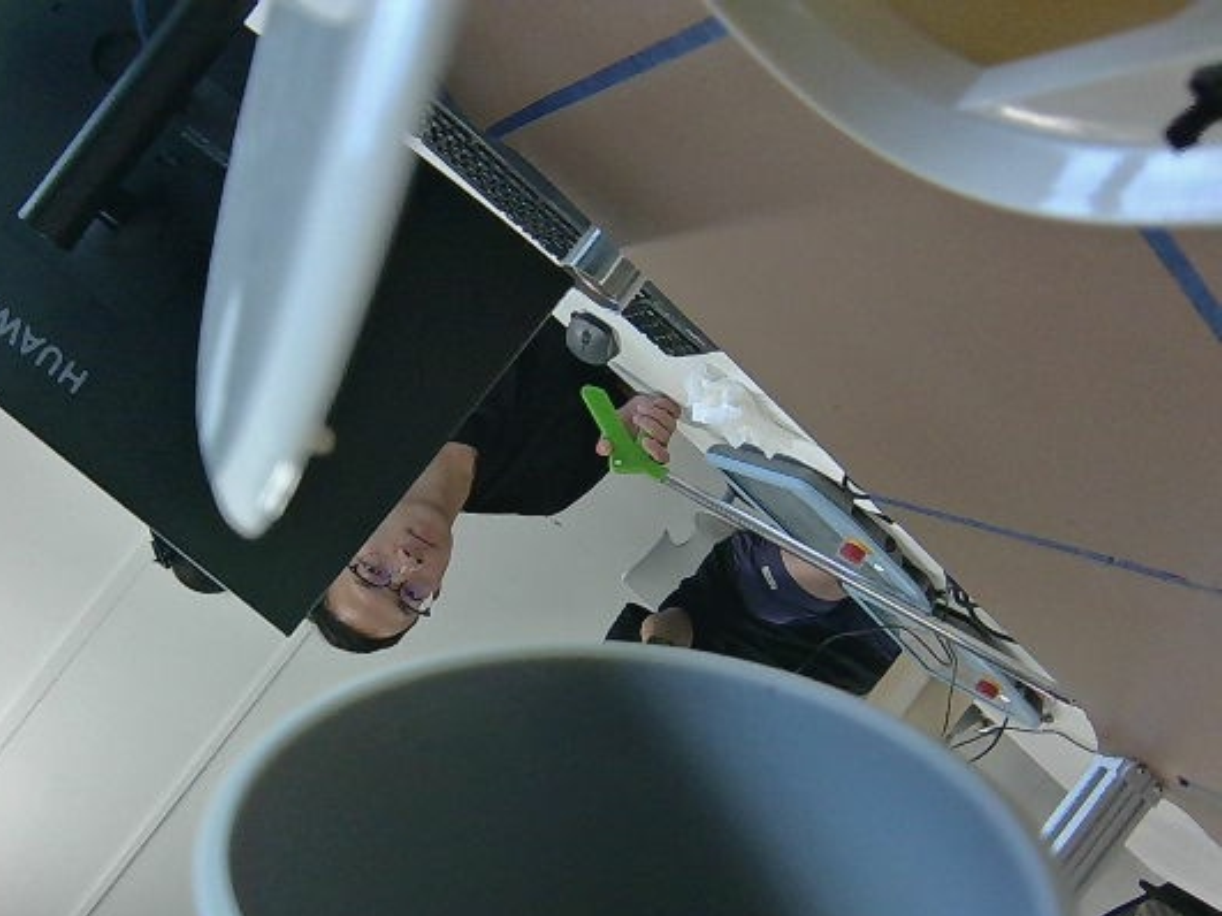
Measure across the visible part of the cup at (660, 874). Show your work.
Real size ~ 9.0 cm
Opposite edges: (196, 874), (1052, 874)
Size in pixels = 1052 - 196 = 856 px
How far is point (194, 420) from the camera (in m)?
0.723
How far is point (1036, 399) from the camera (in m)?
0.518
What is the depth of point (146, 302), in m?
0.732
